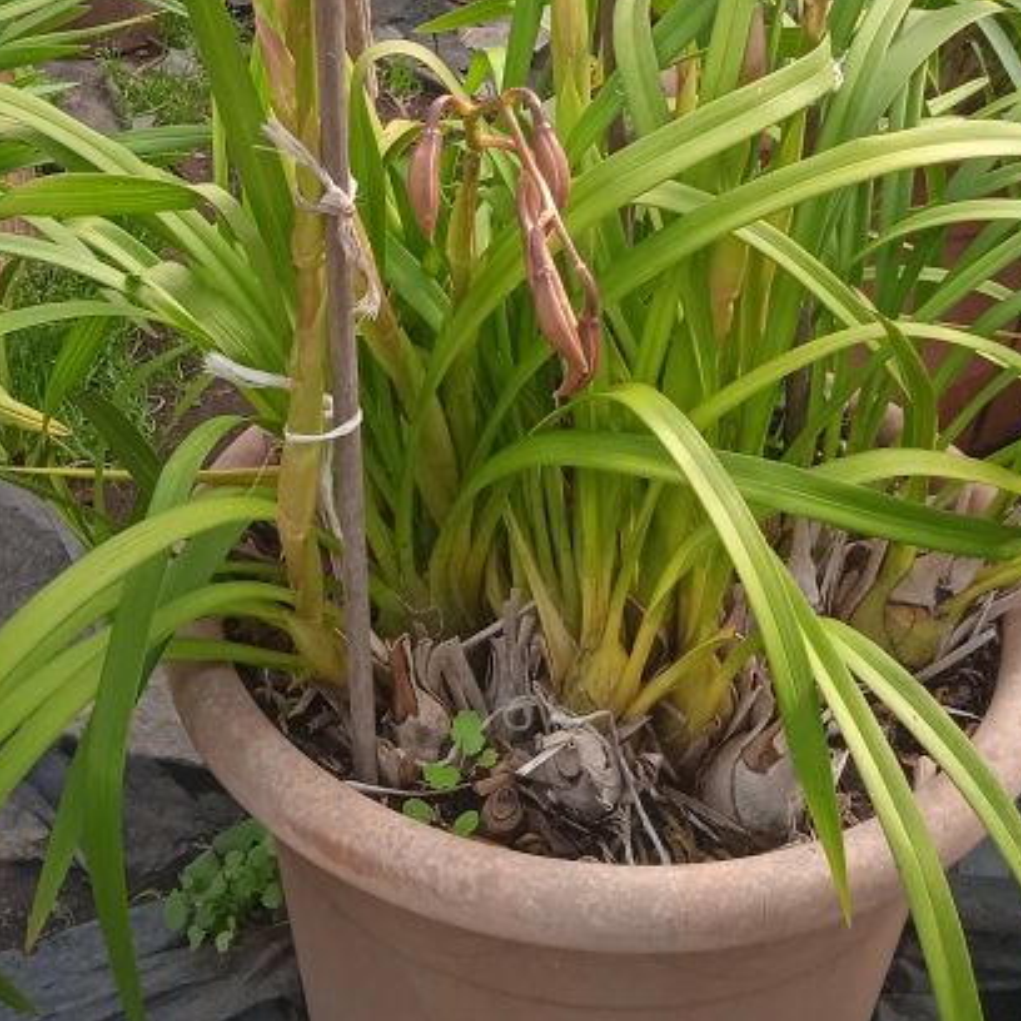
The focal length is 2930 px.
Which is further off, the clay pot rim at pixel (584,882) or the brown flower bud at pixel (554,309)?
I think the clay pot rim.
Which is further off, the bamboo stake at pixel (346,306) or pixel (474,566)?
I think pixel (474,566).
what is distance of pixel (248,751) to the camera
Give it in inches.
Depth: 55.0 in.
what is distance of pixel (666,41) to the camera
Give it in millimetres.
It's 1425 mm away.
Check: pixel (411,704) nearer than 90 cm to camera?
no
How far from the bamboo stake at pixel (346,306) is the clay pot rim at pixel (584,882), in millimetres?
Around 284 mm, point to point.
